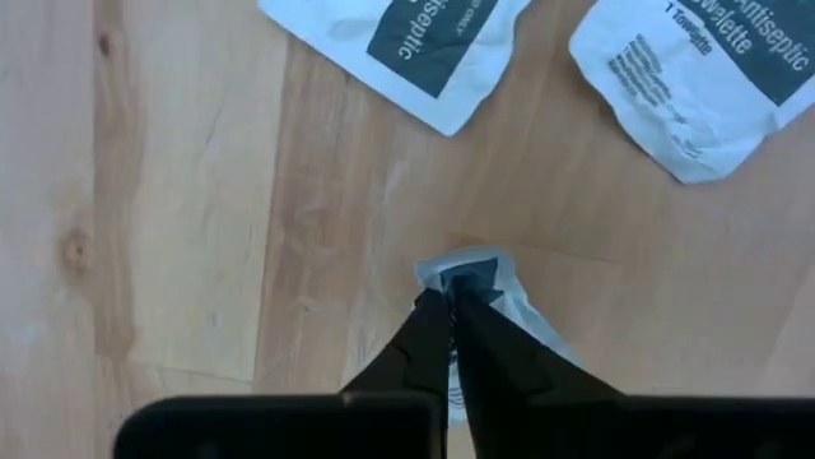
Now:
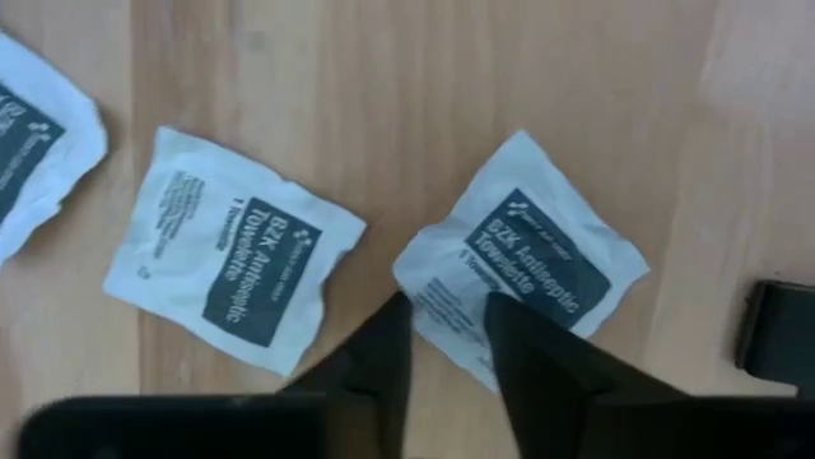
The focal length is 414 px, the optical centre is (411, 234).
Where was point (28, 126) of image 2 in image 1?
out of view
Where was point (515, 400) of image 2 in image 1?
on the gripper
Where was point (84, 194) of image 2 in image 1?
out of view
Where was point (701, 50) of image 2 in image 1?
out of view
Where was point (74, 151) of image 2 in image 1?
out of view
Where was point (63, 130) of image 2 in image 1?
out of view
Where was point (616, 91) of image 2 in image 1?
out of view
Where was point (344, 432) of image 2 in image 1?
on the gripper
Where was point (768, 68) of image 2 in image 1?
out of view
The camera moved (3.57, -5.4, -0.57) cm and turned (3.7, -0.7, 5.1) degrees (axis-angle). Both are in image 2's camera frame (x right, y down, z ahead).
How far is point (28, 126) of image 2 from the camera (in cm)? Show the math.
Same point in image 1: out of view, so can't triangulate
Depth by eye ≈ 9.0 cm
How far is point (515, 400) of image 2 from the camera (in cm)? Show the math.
Same point in image 1: it moves with the camera, so can't triangulate
Depth by eye ≈ 8.5 cm
